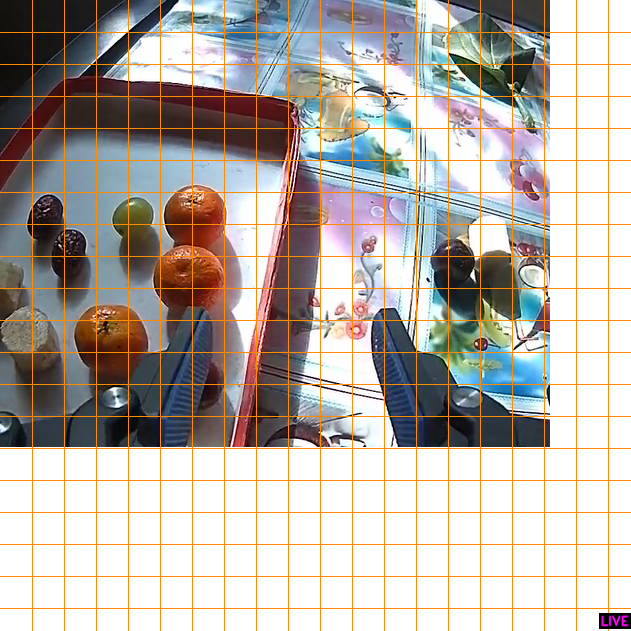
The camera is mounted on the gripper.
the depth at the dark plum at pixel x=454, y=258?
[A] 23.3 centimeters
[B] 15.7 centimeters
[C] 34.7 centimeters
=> A
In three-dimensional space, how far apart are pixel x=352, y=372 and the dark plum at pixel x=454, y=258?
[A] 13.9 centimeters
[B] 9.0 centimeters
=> B
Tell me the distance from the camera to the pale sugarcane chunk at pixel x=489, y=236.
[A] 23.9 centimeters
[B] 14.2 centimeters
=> A
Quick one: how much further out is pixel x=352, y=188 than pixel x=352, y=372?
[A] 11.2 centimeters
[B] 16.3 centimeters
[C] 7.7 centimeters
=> C
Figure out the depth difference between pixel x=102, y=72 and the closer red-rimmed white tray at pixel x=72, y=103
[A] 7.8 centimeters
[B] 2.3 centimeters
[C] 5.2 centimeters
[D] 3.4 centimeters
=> C
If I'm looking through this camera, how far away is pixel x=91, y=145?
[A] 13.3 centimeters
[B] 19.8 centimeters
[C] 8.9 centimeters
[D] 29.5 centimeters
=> D
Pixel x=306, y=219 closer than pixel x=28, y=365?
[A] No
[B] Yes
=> A
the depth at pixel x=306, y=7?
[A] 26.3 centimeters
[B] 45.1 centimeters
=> B
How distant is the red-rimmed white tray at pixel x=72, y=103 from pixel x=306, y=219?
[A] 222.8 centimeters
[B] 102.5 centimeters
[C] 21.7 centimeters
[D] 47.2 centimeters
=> C
